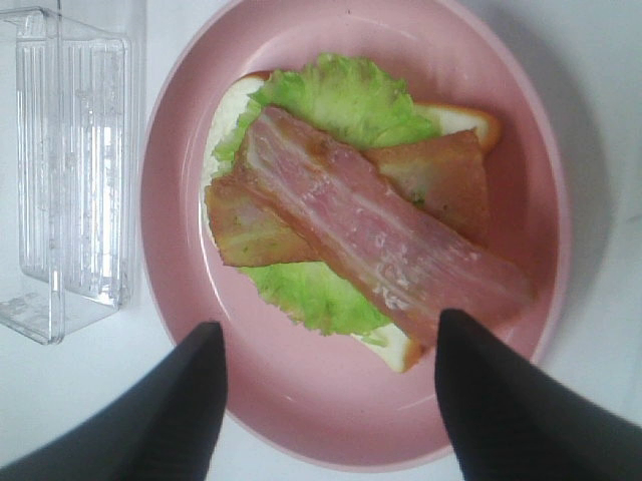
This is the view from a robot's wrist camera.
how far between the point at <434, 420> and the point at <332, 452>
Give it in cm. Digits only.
5.2

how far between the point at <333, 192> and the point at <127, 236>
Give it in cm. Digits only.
18.0

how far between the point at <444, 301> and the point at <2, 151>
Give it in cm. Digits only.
35.9

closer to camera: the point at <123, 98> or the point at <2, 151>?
point at <123, 98>

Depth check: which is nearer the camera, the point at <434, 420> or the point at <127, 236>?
point at <434, 420>

